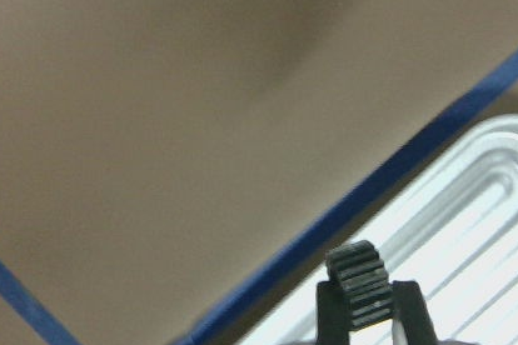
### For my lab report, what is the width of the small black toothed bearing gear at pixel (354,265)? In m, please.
About 0.013 m, judging by the image.

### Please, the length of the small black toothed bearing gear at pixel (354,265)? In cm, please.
About 2.4 cm.

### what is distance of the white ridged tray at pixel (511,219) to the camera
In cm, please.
About 24.0 cm.

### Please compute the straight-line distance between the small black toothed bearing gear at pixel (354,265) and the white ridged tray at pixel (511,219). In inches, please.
The distance is about 4.3 in.

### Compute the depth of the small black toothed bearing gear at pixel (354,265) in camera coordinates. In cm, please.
It's about 15.5 cm away.

